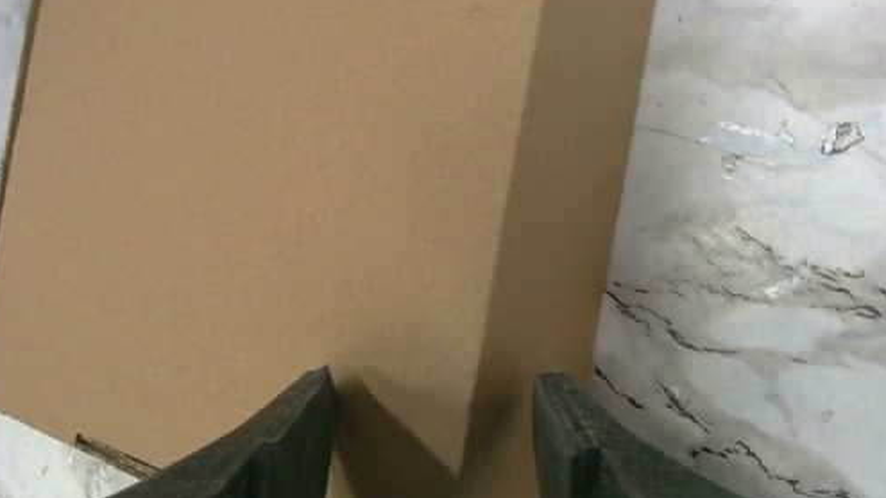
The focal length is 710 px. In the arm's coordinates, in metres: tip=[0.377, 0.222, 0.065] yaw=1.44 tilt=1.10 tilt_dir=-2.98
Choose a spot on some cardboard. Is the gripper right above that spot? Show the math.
Cardboard: pixel (326, 115)
Going straight down, the gripper lands at: (434, 383)
Gap right in the image ~ -0.022 m
Gap up in the image ~ 0.060 m
Image right, in the arm's axes = (cos(yaw), sin(yaw)) = (cos(1.44), sin(1.44)) = (0.130, 0.991)
Image up, in the arm's axes = (-sin(yaw), cos(yaw)) = (-0.991, 0.130)
Move = gap right * image right + gap up * image up = -0.022 * (0.130, 0.991) + 0.060 * (-0.991, 0.130) = (-0.062, -0.014) m
New position = tip + move = (0.377, 0.222) + (-0.062, -0.014) = (0.315, 0.208) m
Length of the move = sqrt((-0.062)**2 + (-0.014)**2) = 0.064 m
Lined up (within 0.02 m)? 0.064 >= 0.02, so no
